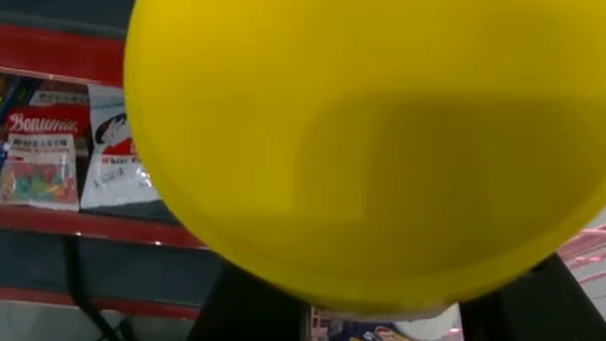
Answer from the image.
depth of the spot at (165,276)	43 in.
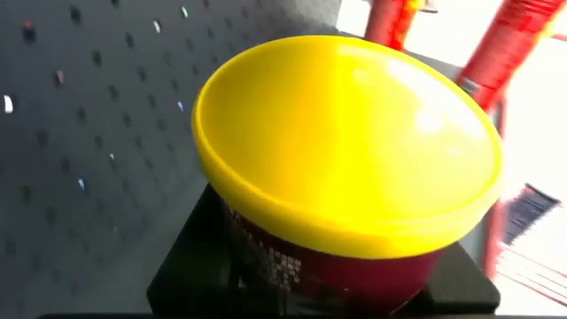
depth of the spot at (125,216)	10 in.
